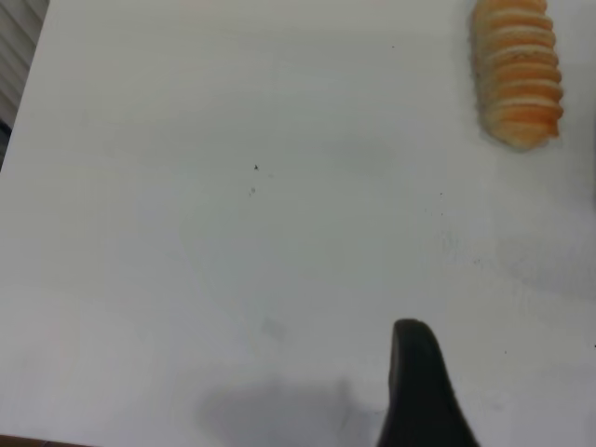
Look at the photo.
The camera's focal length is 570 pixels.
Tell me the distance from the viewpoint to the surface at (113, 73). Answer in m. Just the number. 0.512
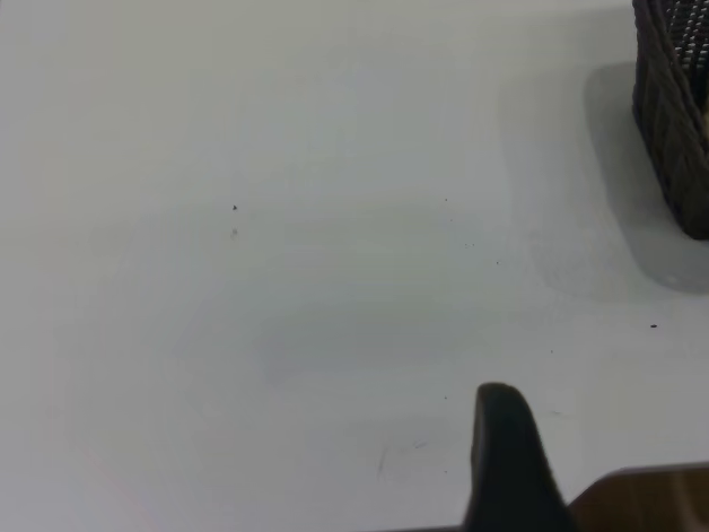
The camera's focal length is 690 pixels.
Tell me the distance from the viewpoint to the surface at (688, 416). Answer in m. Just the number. 0.420
